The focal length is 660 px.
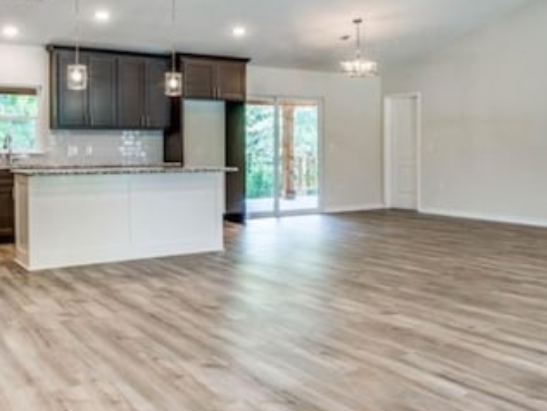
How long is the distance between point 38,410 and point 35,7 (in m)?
5.59

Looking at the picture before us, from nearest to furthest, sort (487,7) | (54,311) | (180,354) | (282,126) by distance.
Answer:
(180,354) → (54,311) → (487,7) → (282,126)

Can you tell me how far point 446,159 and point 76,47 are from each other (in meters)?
5.77

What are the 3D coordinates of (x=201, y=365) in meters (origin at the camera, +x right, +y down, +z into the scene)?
(-0.38, 0.86, 3.76)

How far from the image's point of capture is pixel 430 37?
980 cm

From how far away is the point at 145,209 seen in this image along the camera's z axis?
284 inches

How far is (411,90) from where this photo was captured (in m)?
11.0

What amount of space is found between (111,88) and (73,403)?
651cm

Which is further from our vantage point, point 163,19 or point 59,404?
point 163,19

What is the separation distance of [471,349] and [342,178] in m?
7.67

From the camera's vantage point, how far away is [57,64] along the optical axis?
8.87 m

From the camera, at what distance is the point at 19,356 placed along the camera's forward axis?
403 cm

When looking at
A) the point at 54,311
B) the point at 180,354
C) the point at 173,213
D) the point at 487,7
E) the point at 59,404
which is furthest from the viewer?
the point at 487,7

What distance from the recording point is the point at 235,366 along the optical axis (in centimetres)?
371

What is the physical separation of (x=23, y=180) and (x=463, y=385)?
199 inches

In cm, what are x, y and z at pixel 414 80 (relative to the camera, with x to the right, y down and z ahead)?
(240, -212, 1093)

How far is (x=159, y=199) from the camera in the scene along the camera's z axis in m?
7.28

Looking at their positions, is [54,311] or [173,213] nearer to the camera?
[54,311]

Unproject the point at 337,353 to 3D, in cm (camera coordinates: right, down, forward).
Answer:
(37, 84, 387)

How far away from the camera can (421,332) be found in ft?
13.8

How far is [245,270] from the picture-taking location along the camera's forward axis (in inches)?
253

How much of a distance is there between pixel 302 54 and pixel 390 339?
22.3 feet

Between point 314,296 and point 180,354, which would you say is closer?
point 180,354
